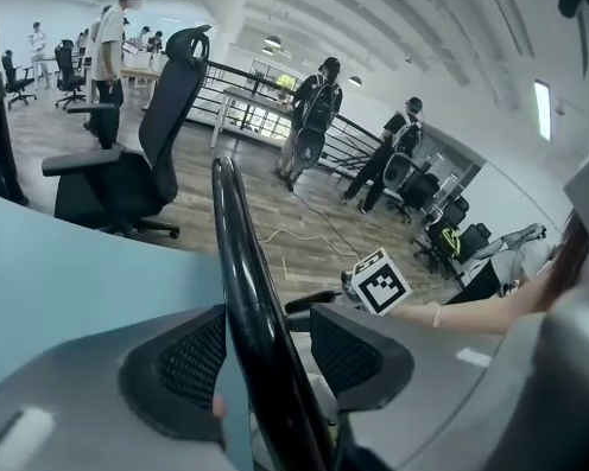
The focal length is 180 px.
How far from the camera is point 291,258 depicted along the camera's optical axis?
1.415 metres

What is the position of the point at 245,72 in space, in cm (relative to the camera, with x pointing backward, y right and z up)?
(-192.5, -64.7, 235.7)

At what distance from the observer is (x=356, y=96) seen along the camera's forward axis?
486.2 centimetres

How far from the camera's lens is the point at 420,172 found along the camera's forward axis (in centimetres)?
369.3

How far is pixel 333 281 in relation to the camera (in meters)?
1.467

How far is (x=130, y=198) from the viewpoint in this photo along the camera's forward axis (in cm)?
52.4

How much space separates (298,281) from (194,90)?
1.241 meters

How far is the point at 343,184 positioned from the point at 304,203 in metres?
1.523

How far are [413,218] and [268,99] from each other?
4.264 metres

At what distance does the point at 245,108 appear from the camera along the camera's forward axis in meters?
2.449

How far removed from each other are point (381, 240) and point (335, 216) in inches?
31.70

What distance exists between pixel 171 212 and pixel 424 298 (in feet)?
9.393

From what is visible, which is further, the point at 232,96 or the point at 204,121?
the point at 204,121

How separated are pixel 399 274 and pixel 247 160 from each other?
2290 millimetres

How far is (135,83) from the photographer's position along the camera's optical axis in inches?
87.41

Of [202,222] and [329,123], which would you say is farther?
[329,123]

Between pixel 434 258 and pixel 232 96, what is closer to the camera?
pixel 232 96

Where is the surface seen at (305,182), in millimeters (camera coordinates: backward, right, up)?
(-2496, 171, 762)

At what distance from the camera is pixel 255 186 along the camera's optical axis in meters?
1.840

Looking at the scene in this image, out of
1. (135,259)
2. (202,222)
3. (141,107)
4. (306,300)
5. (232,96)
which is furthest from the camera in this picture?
(141,107)

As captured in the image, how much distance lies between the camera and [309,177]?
2685mm

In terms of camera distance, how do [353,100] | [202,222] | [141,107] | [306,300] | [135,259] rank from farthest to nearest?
[353,100] > [141,107] > [202,222] > [306,300] > [135,259]

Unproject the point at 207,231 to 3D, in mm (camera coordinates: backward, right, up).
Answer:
(-1175, -616, 18)
